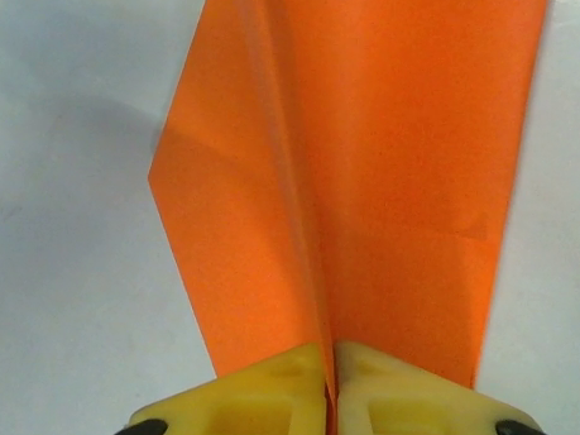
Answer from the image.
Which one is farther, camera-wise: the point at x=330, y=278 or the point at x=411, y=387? Of the point at x=330, y=278 and the point at x=411, y=387, the camera is farther from the point at x=330, y=278.
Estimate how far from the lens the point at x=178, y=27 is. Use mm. The depth of the point at x=178, y=27 is 155 millimeters.
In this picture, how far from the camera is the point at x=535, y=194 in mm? The range from the camera to the point at x=535, y=194 is 85 millimeters.
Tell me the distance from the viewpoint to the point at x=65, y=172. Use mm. Seen from the camera, the point at x=65, y=172 lies at a depth of 174 millimeters.
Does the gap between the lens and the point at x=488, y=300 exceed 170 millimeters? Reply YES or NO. NO
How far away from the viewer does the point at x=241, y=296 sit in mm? The point at x=241, y=296 is at a depth of 118 millimeters.
